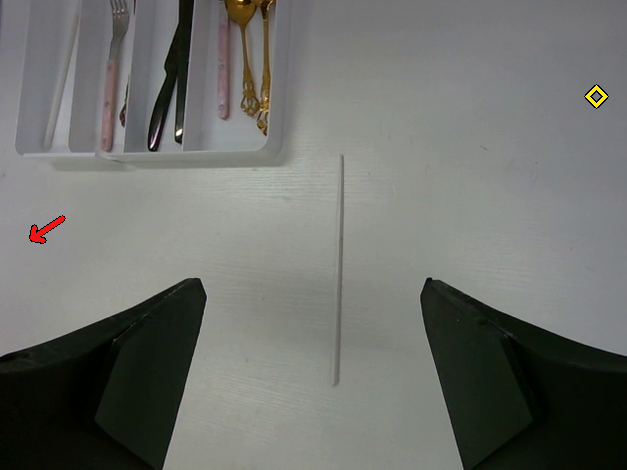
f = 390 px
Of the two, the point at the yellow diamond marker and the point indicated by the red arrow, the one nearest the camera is the point at the yellow diamond marker.
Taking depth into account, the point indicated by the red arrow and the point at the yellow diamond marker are 67cm apart.
